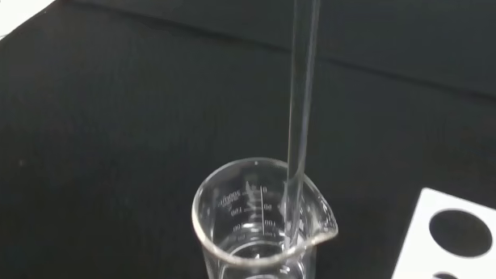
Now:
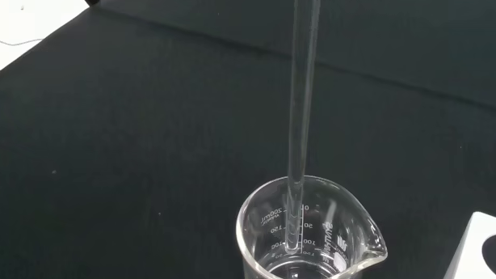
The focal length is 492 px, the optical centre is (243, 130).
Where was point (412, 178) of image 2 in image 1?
[374, 160]
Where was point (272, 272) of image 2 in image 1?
[234, 254]
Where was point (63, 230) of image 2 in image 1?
[30, 219]
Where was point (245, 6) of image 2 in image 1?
out of view
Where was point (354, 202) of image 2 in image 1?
[307, 182]
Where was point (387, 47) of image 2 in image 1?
[354, 33]
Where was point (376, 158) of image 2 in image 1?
[340, 142]
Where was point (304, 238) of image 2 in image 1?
[265, 219]
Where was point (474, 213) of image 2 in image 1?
[423, 191]
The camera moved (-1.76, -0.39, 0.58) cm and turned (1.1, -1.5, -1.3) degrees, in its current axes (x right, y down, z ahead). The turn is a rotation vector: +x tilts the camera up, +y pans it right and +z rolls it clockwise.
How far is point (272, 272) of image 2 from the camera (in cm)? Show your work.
Same point in image 1: (234, 254)
Lens distortion: small
Corrected for the turn = (234, 254) rotated by (-1.1, 1.5, 1.3) degrees = (244, 264)
Shift in x = 244 - 272 = -28 px
Pixels from centre = 244 - 243 = 1 px
Depth = (focal length * move right - pixels from centre * move ahead) / shift = (492 * (-1.76) - 1 * 0.58) / (-28) = (-865.92 - 0.58) / (-28) = -866.5 / (-28) = 30.9 cm
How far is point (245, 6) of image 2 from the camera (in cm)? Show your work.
Same point in image 1: out of view, so can't triangulate
Estimated depth: about 60.7 cm
